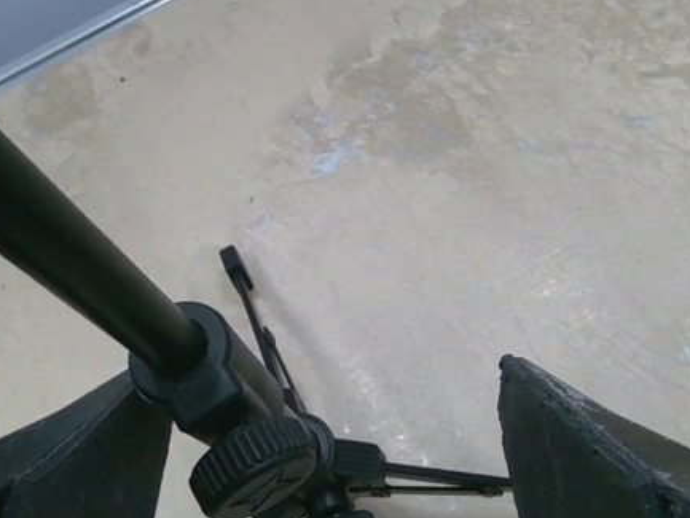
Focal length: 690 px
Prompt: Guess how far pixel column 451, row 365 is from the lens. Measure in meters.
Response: 0.272 m

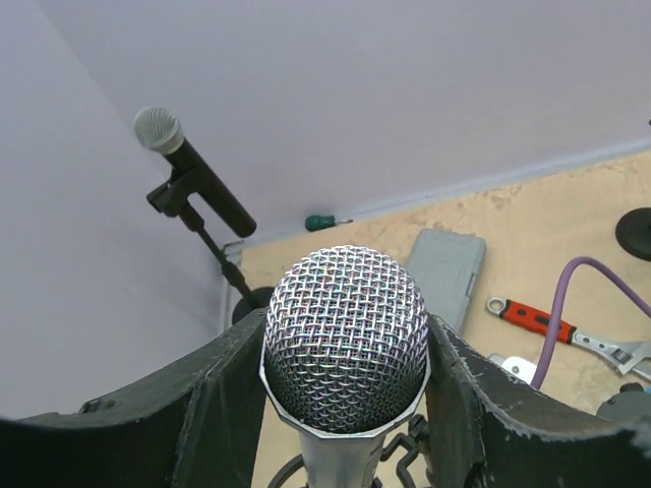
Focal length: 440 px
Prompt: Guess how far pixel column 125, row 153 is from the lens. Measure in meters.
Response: 0.711 m

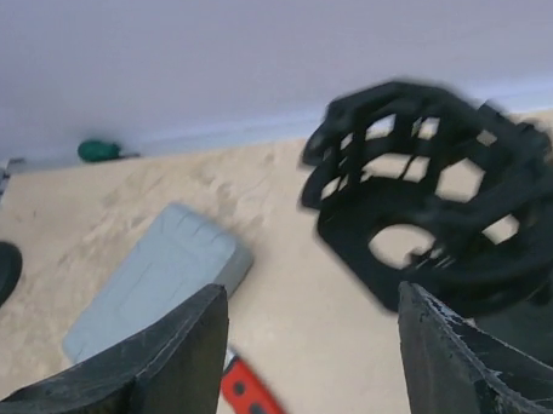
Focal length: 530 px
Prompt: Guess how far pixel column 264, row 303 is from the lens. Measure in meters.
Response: 0.526 m

